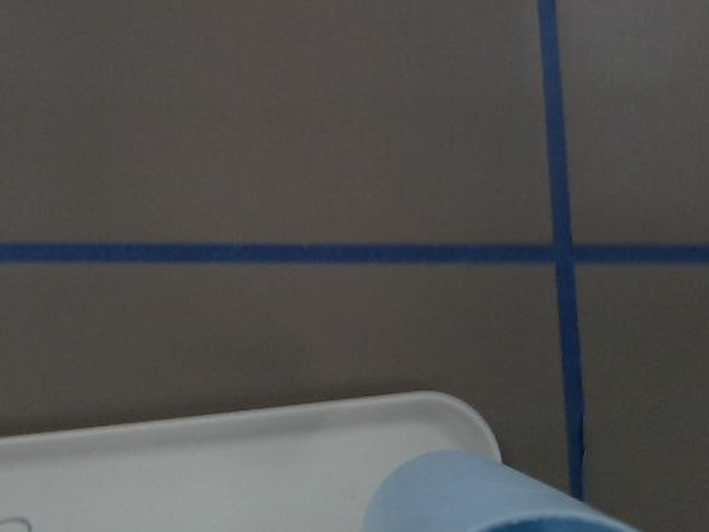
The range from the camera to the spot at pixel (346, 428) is 31.3 cm.
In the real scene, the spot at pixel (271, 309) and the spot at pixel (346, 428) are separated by 6.9 cm, point to point.
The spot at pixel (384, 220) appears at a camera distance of 34.2 cm.
